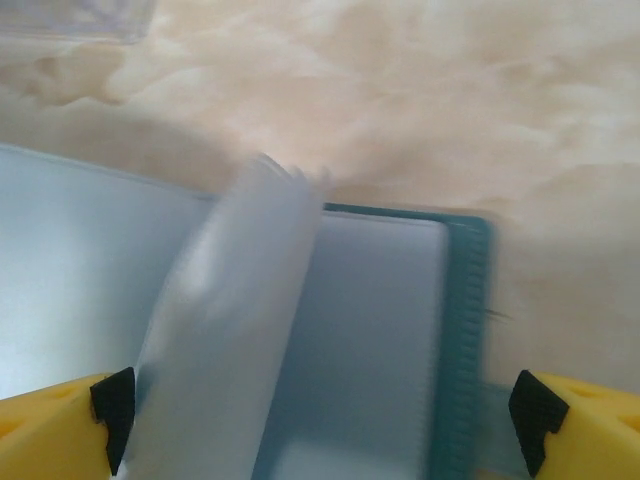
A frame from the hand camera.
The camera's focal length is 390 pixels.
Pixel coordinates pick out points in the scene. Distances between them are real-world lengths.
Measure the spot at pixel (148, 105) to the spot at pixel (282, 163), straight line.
about 5.7 cm

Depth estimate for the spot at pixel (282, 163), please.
about 12.4 cm

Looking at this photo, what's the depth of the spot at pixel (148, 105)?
about 13.9 cm

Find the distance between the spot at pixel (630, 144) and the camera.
about 10.3 cm

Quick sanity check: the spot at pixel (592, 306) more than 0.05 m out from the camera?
yes

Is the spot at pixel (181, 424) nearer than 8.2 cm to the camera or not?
no

